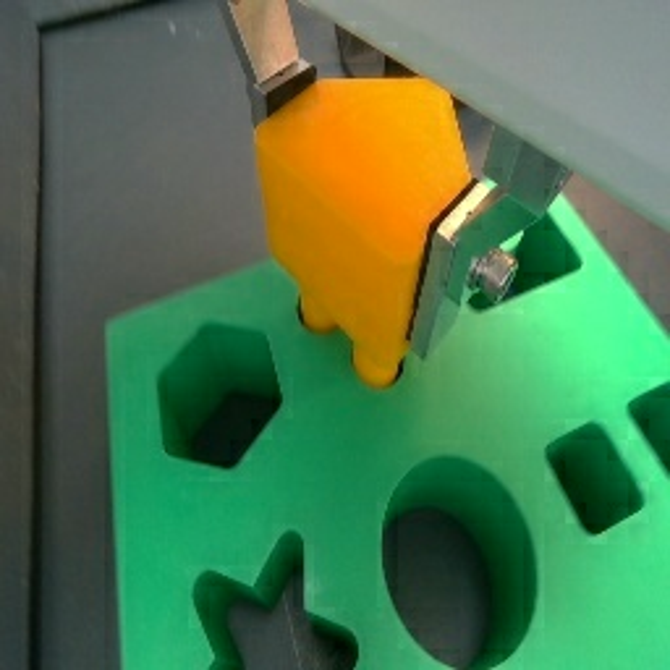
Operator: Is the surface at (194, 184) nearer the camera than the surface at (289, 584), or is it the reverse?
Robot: surface at (289, 584)
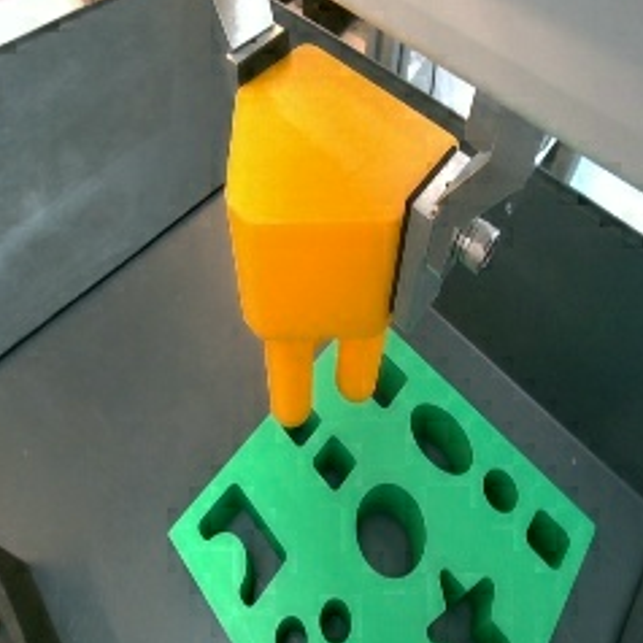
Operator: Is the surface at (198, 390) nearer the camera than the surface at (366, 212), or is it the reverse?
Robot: surface at (366, 212)
